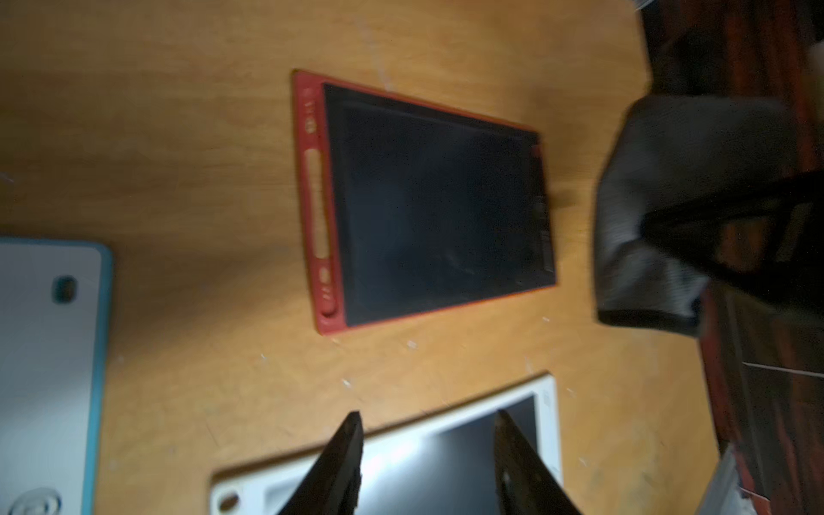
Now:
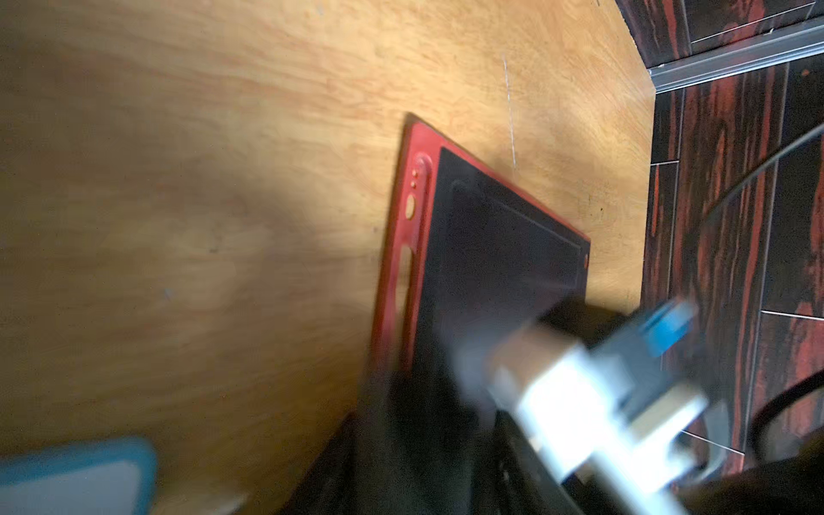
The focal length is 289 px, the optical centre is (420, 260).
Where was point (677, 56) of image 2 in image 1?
out of view
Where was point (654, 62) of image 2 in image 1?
out of view
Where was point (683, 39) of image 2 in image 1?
out of view
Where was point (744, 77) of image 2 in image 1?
out of view
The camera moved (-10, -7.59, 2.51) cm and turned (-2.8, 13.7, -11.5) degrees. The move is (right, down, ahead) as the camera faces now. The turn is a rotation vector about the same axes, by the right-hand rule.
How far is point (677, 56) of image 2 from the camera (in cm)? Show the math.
Same point in image 1: out of view, so can't triangulate
Depth ~ 46.1 cm
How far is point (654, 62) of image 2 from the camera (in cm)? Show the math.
Same point in image 1: out of view, so can't triangulate
Depth ~ 47.8 cm
